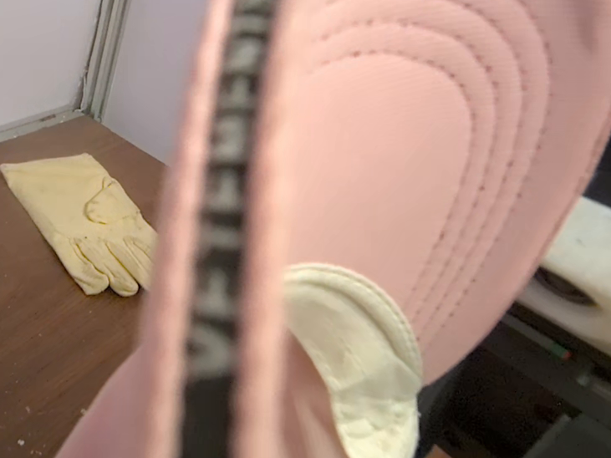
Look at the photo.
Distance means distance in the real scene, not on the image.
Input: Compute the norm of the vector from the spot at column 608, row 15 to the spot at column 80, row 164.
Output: About 64.7 centimeters, straight-line.
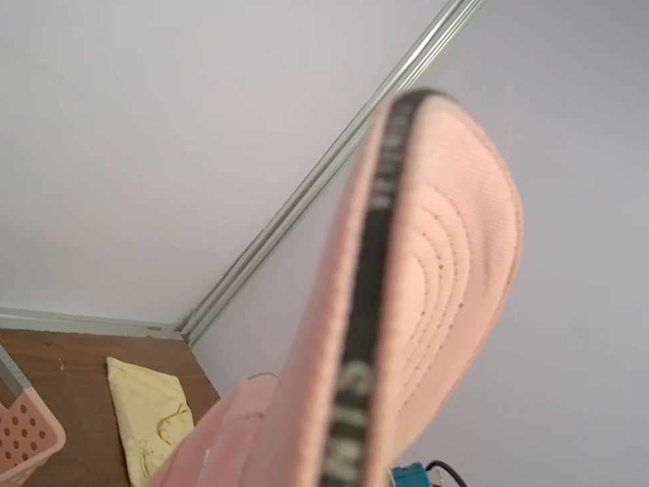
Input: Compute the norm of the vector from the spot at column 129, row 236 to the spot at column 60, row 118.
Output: About 19.4 centimeters, straight-line.
